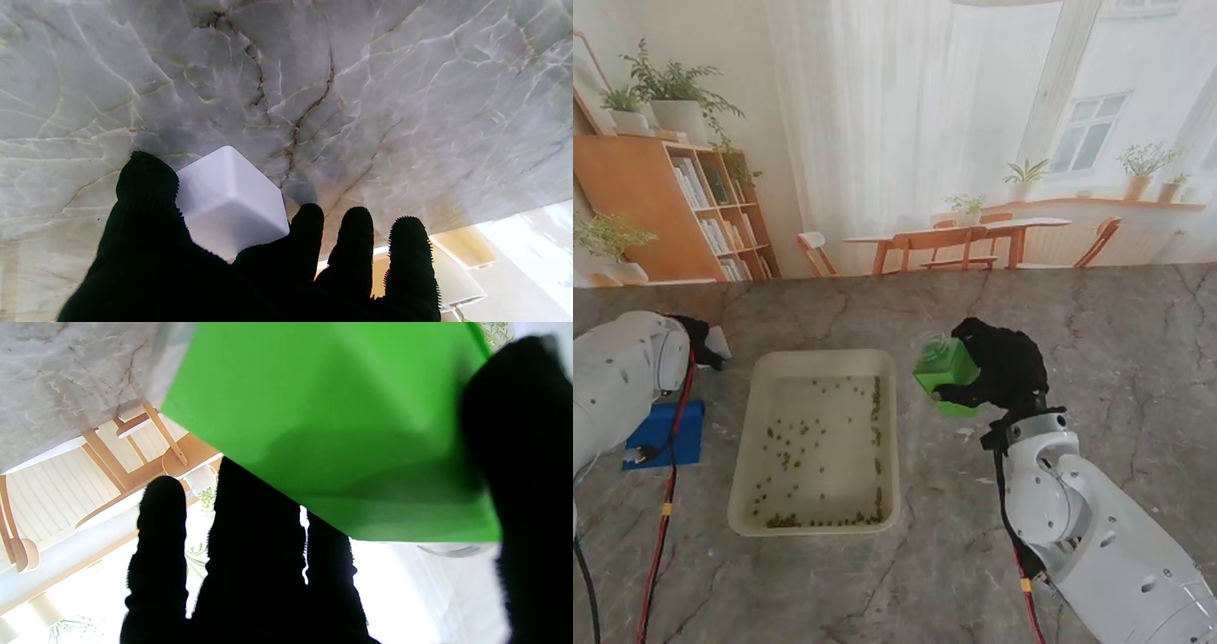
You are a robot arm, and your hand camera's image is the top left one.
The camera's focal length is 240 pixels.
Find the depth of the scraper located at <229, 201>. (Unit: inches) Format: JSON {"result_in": 4.1}
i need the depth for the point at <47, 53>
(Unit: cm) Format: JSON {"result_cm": 7.5}
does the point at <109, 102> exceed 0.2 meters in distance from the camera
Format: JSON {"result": false}
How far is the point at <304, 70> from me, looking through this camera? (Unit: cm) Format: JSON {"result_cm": 9.7}
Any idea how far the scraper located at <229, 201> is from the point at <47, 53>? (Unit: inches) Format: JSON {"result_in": 3.1}
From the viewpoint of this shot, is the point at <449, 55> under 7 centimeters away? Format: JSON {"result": false}
